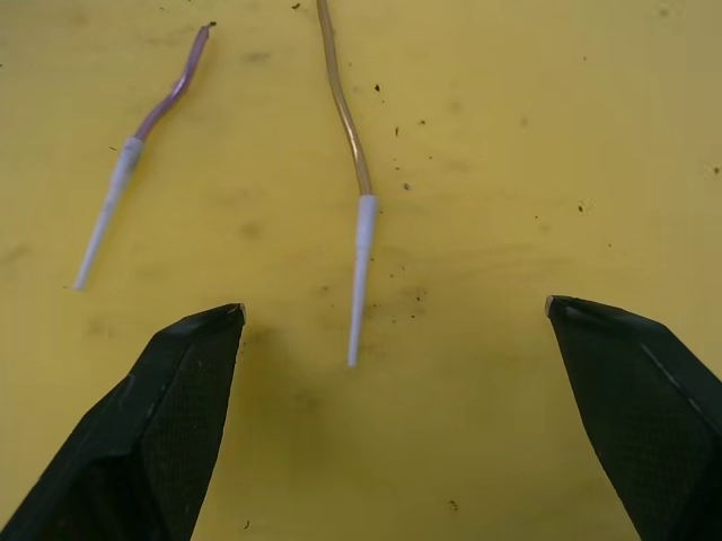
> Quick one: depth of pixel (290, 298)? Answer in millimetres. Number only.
109
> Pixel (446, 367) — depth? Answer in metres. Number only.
0.104
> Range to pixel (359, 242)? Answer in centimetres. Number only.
11.5
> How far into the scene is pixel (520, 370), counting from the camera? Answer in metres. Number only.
0.102
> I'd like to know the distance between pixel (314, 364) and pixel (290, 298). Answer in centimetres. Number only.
1.8
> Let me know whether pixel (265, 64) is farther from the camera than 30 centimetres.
nope
